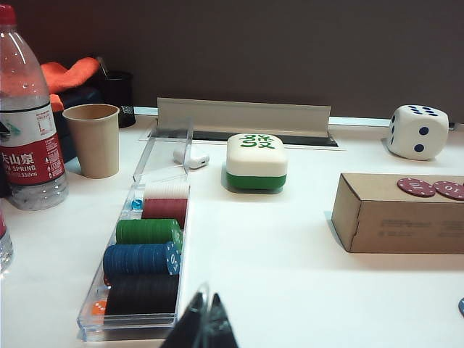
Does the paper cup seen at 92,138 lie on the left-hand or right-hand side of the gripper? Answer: Left.
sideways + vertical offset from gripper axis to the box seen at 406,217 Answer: 18.5 cm to the right, 13.0 cm down.
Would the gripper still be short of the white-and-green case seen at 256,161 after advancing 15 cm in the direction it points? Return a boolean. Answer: True
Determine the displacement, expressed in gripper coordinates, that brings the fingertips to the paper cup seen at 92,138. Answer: 19.6 cm to the left, 9.8 cm down, 35.8 cm forward.
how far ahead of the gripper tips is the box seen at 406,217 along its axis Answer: 22.2 cm.
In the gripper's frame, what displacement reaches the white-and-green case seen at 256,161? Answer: 3.1 cm to the right, 12.2 cm down, 33.8 cm forward.
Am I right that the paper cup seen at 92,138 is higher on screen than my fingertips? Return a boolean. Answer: True.
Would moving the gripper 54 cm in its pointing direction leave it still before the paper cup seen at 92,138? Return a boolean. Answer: False
